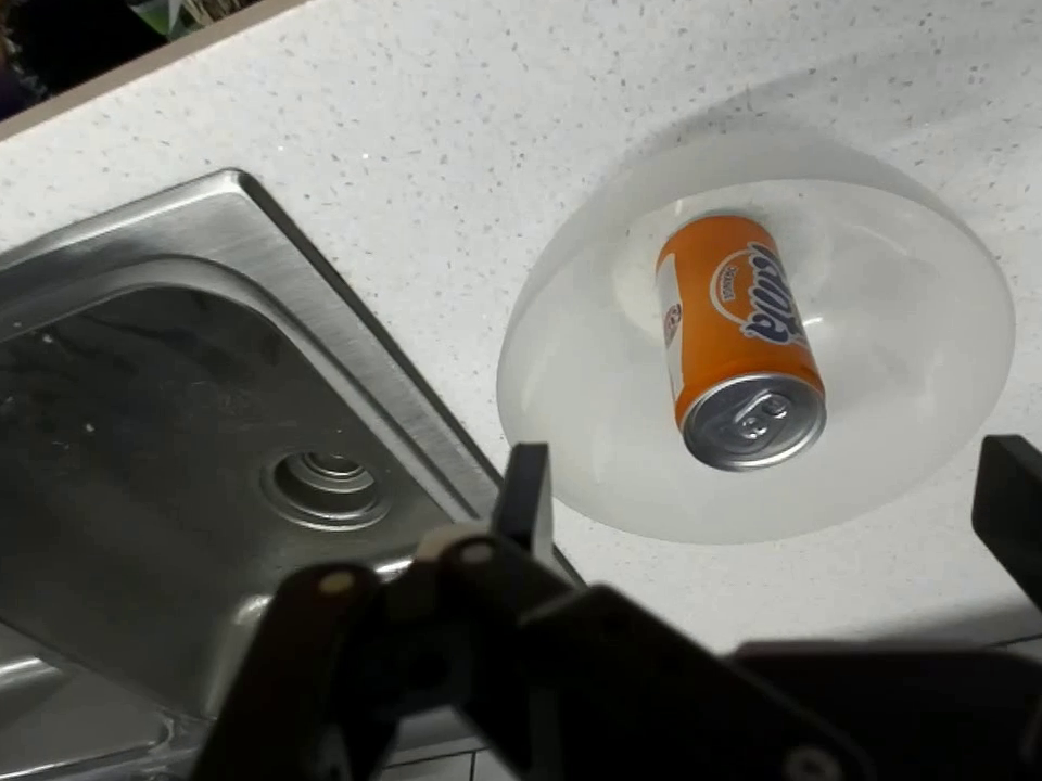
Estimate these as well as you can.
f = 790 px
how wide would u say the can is About 5.4 centimetres across.
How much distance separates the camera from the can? 28.4 centimetres.
